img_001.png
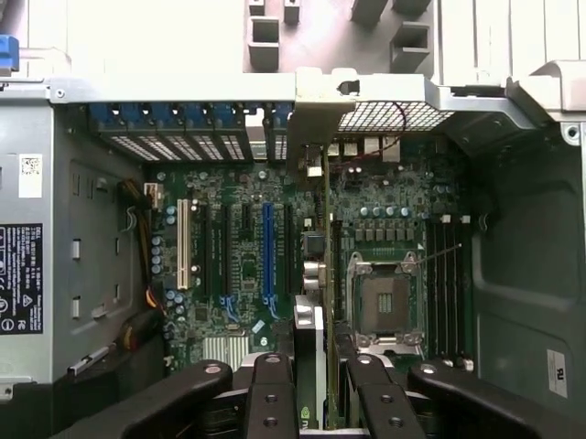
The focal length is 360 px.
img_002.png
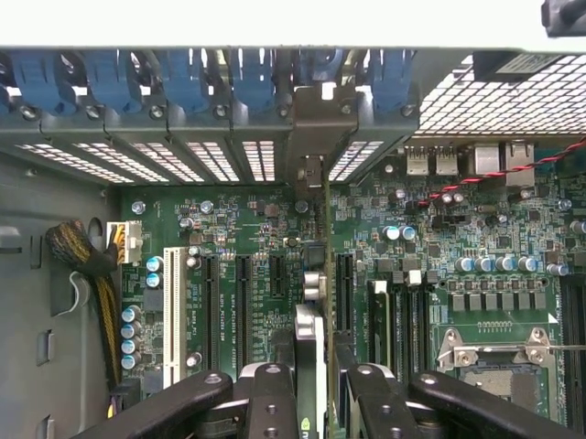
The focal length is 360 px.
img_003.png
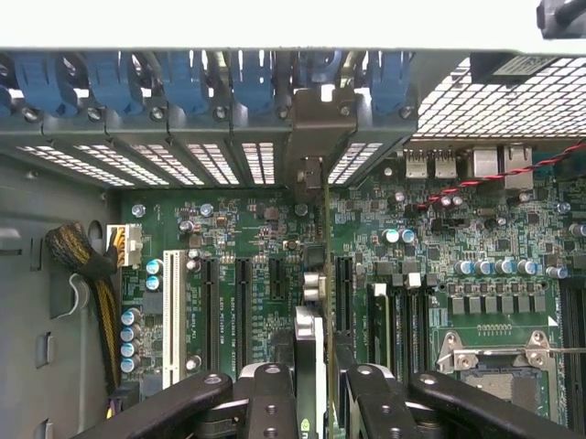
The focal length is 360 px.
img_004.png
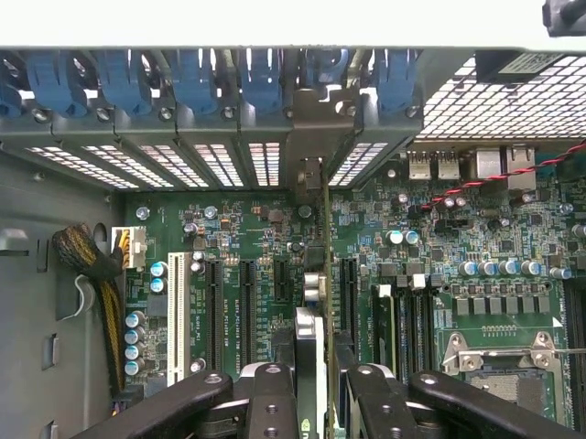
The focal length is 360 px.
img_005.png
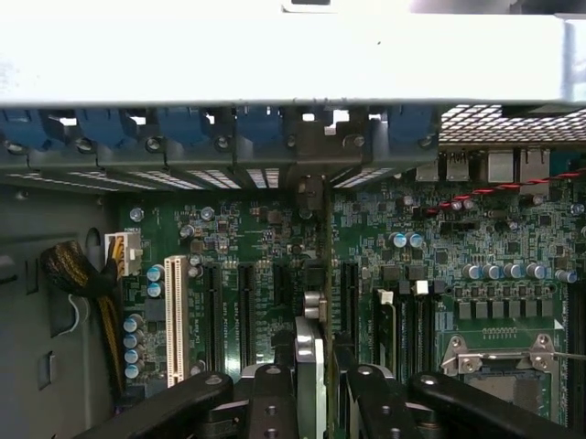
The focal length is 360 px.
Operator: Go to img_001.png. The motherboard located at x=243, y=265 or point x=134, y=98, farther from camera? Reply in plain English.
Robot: Of the motherboard located at x=243, y=265 and point x=134, y=98, the one sitting further away is the motherboard located at x=243, y=265.
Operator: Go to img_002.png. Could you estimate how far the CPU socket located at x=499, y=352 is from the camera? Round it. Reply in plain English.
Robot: From the lens, the CPU socket located at x=499, y=352 is about 0.23 m away.
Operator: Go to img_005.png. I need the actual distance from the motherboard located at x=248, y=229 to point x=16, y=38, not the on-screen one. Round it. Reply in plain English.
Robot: The distance of the motherboard located at x=248, y=229 from point x=16, y=38 is about 0.16 m.
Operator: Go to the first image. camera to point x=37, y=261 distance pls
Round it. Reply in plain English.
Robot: From where the picture was taken, point x=37, y=261 is about 0.21 m away.
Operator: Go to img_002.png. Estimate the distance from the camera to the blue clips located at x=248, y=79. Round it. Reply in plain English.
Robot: From where the picture was taken, the blue clips located at x=248, y=79 are about 0.11 m away.
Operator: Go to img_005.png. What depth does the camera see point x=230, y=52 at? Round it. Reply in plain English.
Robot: Point x=230, y=52 is at a depth of 0.07 m.
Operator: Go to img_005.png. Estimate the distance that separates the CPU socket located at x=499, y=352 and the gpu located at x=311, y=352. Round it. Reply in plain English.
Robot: Measured in 3D, the distance from the CPU socket located at x=499, y=352 to the gpu located at x=311, y=352 is 0.14 m.
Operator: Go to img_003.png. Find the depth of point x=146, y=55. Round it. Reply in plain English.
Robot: From where the picture was taken, point x=146, y=55 is about 0.11 m away.
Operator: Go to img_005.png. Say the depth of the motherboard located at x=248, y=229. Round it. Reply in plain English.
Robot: Looking through the camera, the motherboard located at x=248, y=229 is about 0.22 m away.
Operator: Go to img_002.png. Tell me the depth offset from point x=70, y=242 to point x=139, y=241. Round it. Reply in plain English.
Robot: Point x=139, y=241 sits deeper in the scene than point x=70, y=242, by 0.06 m.
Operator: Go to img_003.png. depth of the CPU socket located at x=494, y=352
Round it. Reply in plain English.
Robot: The camera is separated from the CPU socket located at x=494, y=352 by 0.22 m.
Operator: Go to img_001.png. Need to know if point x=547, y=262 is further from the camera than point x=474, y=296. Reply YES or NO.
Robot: NO.
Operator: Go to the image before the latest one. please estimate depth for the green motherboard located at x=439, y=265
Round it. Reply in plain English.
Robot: The distance from the camera to the green motherboard located at x=439, y=265 is 0.23 m.
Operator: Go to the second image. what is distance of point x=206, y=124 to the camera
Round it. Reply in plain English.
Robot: Point x=206, y=124 is at a depth of 0.12 m.
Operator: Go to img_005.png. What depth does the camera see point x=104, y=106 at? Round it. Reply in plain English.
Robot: The distance from the camera to point x=104, y=106 is 0.07 m.
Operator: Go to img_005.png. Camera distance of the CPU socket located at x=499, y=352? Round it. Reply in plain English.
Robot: In camera coordinates, the CPU socket located at x=499, y=352 has a depth of 0.23 m.
